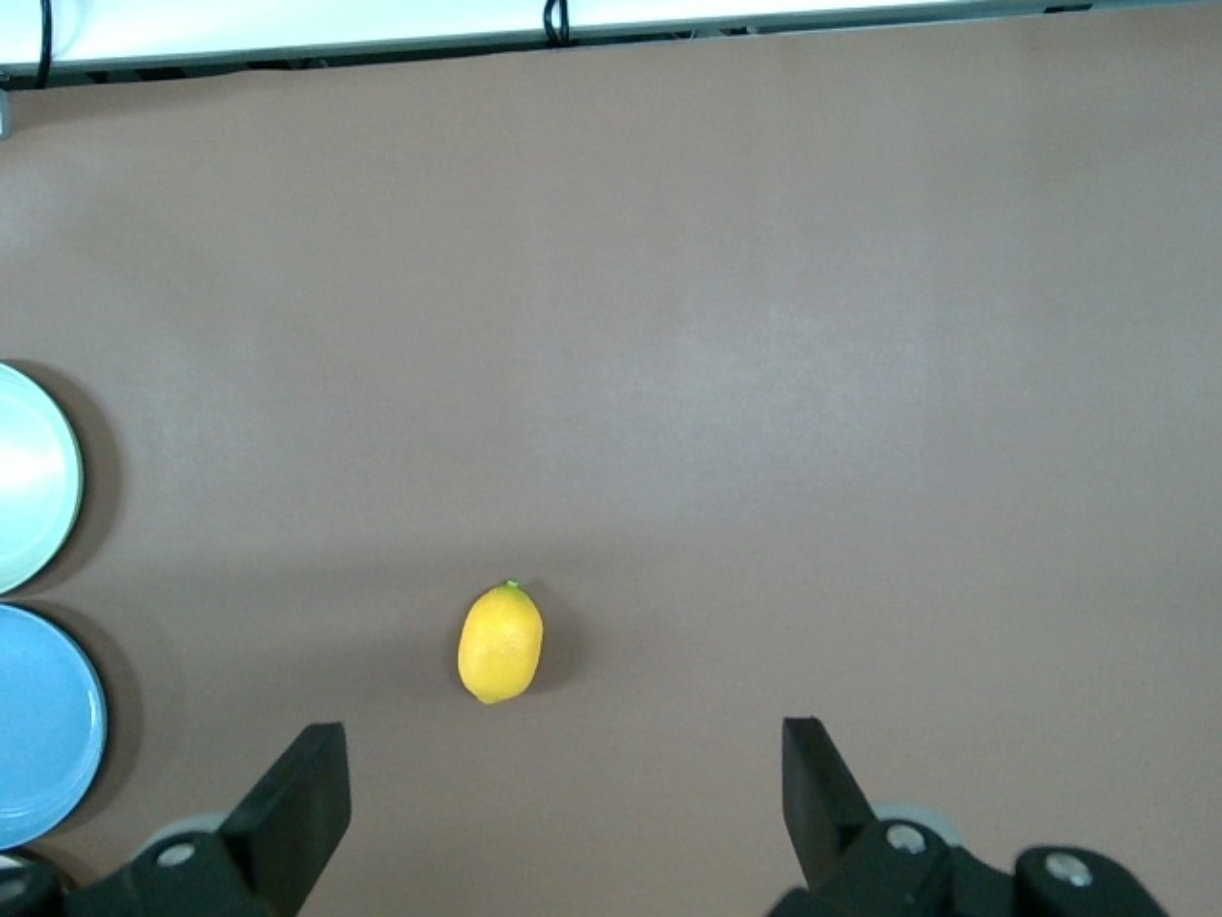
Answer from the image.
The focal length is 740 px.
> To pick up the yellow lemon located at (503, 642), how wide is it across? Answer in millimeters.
62 mm.
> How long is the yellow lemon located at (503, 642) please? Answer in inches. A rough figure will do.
4 in.
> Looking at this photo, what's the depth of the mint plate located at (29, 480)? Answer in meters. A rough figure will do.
0.60 m.
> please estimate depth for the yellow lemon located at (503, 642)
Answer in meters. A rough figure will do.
0.54 m.
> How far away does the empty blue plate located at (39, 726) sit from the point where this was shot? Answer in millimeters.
604 mm.
